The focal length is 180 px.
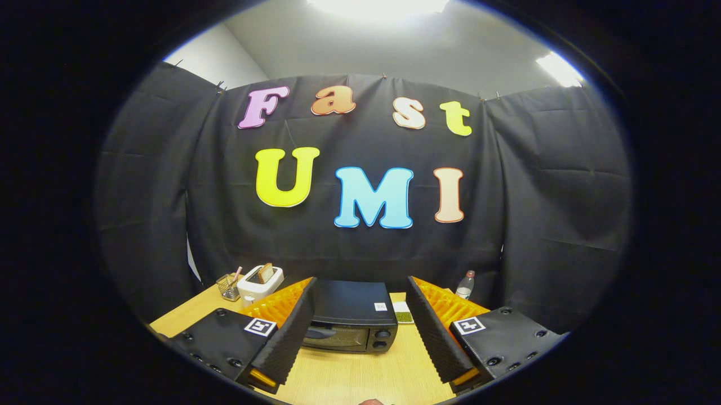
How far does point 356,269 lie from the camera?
80.0cm

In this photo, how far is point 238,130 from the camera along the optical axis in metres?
0.72

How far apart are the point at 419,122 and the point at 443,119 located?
16.5 cm

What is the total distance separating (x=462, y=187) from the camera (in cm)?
85.2

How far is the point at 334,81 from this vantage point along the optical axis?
30.66 inches

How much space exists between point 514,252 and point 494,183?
45.0 cm

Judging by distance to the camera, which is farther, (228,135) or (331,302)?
(228,135)

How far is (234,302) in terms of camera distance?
0.45m

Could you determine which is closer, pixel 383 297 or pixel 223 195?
pixel 383 297

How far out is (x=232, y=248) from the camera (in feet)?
2.34

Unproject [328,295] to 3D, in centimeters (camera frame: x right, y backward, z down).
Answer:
(-10.2, -42.9, 28.0)

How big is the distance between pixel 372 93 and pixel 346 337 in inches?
46.82

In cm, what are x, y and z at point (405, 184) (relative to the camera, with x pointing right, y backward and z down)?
(18.7, -82.9, -11.0)

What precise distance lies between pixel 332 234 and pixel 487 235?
2.650ft

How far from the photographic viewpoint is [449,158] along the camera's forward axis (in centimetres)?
84.8

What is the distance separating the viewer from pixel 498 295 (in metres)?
0.67

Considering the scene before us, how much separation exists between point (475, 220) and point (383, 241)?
50.2cm

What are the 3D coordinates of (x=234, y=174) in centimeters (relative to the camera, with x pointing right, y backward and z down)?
(-65.9, -71.9, -17.7)

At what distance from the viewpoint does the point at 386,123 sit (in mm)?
818

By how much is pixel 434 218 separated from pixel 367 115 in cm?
67.9

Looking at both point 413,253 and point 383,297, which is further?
point 413,253
